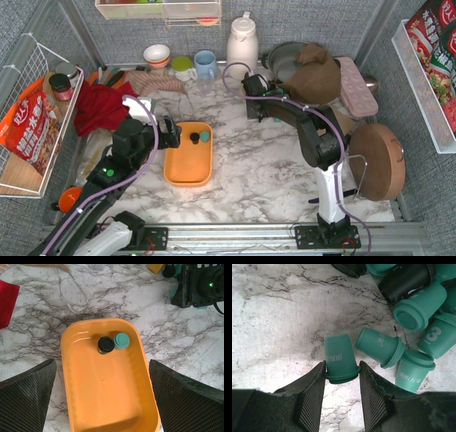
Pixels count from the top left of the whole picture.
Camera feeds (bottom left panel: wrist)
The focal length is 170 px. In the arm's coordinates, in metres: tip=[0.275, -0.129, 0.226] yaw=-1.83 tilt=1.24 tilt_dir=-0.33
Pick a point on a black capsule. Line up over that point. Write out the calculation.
Black capsule: pixel (105, 344)
Where the gripper would land: (81, 386)
Error right in the picture ≈ 0.045 m
Error up in the picture ≈ 0.082 m
Picture right, in the arm's axes = (cos(yaw), sin(yaw)) = (cos(-1.83), sin(-1.83)) = (-0.256, -0.967)
Picture up, in the arm's axes = (-sin(yaw), cos(yaw)) = (0.967, -0.256)
Move = error right · picture right + error up · picture up = 0.045 · (-0.256, -0.967) + 0.082 · (0.967, -0.256) = (0.068, -0.065) m
Target = tip + move = (0.275, -0.129) + (0.068, -0.065) = (0.343, -0.194) m
Distance to move = √(0.068² + (-0.065)²) = 0.094 m
Lined up already (within 0.02 m)? 0.094 ≥ 0.02, so no
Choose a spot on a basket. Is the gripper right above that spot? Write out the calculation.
Basket: pixel (104, 405)
Where the gripper would land: (81, 386)
Error right in the picture ≈ 0.050 m
Error up in the picture ≈ -0.039 m
Picture right, in the arm's axes = (cos(yaw), sin(yaw)) = (cos(-1.83), sin(-1.83)) = (-0.256, -0.967)
Picture up, in the arm's axes = (-sin(yaw), cos(yaw)) = (0.967, -0.256)
Move = error right · picture right + error up · picture up = 0.050 · (-0.256, -0.967) + (-0.039) · (0.967, -0.256) = (-0.051, -0.038) m
Target = tip + move = (0.275, -0.129) + (-0.051, -0.038) = (0.224, -0.167) m
Distance to move = √((-0.051)² + (-0.038)²) = 0.064 m
Lined up (within 0.02 m)? 0.064 ≥ 0.02, so no
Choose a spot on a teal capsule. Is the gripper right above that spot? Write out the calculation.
Teal capsule: pixel (122, 341)
Where the gripper would land: (81, 386)
Error right in the picture ≈ 0.082 m
Error up in the picture ≈ 0.092 m
Picture right, in the arm's axes = (cos(yaw), sin(yaw)) = (cos(-1.83), sin(-1.83)) = (-0.256, -0.967)
Picture up, in the arm's axes = (-sin(yaw), cos(yaw)) = (0.967, -0.256)
Move = error right · picture right + error up · picture up = 0.082 · (-0.256, -0.967) + 0.092 · (0.967, -0.256) = (0.068, -0.103) m
Target = tip + move = (0.275, -0.129) + (0.068, -0.103) = (0.343, -0.232) m
Distance to move = √(0.068² + (-0.103)²) = 0.123 m
Lined up (within 0.02 m)? 0.123 ≥ 0.02, so no
